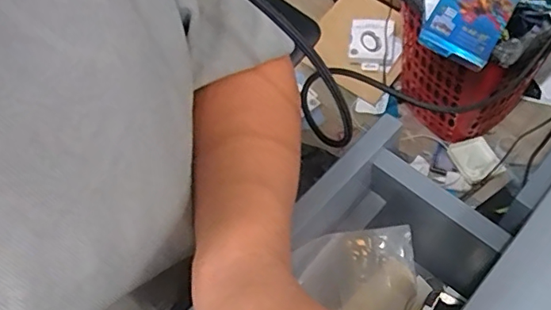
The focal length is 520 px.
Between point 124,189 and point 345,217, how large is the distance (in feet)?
0.654

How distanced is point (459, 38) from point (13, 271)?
0.747m

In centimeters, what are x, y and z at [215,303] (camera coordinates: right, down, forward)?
(-2.5, 6.6, 23.3)

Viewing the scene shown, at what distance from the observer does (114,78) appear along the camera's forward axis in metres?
0.255

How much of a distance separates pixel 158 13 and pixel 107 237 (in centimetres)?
11.1

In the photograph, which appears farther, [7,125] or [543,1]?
[543,1]

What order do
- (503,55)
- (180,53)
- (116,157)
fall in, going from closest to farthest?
(116,157) → (180,53) → (503,55)

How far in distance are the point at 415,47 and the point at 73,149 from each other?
35.21 inches

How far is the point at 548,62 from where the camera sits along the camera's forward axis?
1.240 m

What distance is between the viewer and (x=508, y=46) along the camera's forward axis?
0.837 m

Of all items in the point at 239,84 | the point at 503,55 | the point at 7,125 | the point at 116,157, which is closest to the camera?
the point at 7,125

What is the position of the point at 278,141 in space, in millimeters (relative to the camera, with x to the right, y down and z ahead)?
(5, -8, 345)

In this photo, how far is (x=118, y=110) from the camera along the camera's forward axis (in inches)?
10.16

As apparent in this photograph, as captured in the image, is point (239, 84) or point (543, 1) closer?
point (239, 84)

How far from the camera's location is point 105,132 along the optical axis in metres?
0.255

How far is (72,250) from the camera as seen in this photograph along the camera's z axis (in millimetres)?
258

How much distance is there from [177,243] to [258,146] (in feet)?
0.245

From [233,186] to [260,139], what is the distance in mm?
53

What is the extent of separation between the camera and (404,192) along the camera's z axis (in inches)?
15.07

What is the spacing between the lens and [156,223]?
0.961 ft

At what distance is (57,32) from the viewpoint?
0.233 meters

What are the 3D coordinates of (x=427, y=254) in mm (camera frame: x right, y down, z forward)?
(134, 87, 434)
